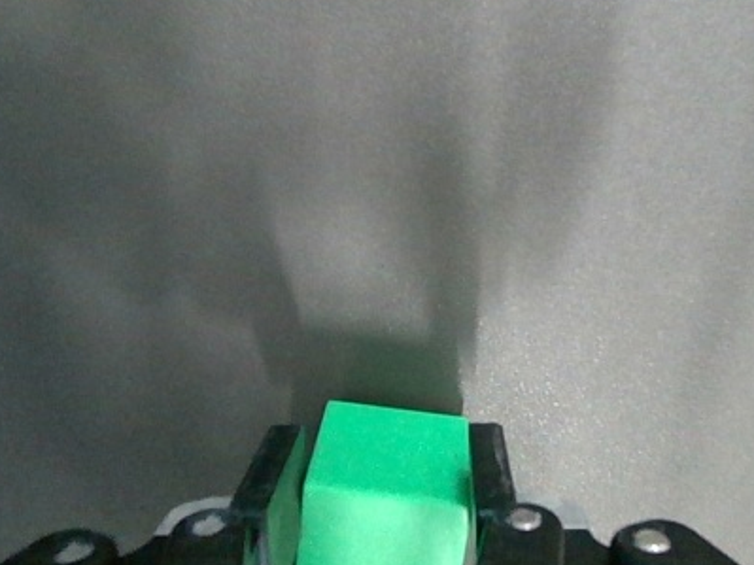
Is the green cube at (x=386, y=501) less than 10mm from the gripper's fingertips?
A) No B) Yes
A)
